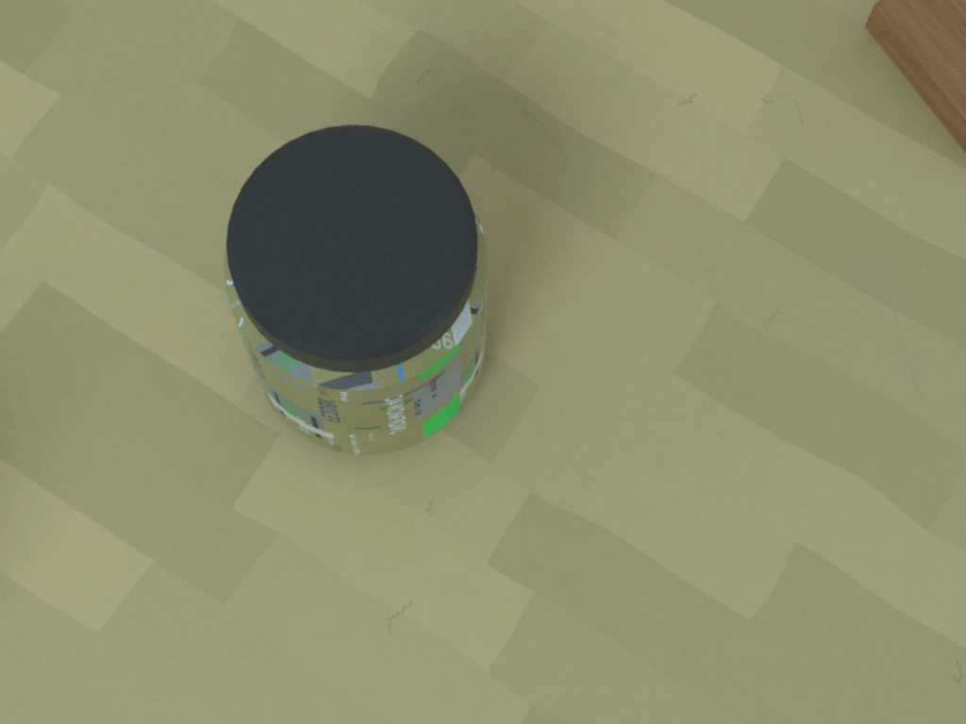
How big is the depth gap between point (424, 138) and the jar at (358, 287)? Use a full sentence.
Answer: From the camera, point (424, 138) is more distant than the jar at (358, 287) by 0.119 metres.
Tell me the distance from the viewpoint to point (446, 415). Tell me briefly.
Answer: Looking through the camera, point (446, 415) is about 0.579 metres away.
Length of the straight line joining point (175, 482) and the jar at (358, 287)? Use a full sentence.
Answer: The distance of point (175, 482) from the jar at (358, 287) is about 0.119 metres.
Estimate the camera's range to point (350, 282). Use a full sentence.
Answer: The distance from the camera to point (350, 282) comes out to 0.506 metres.
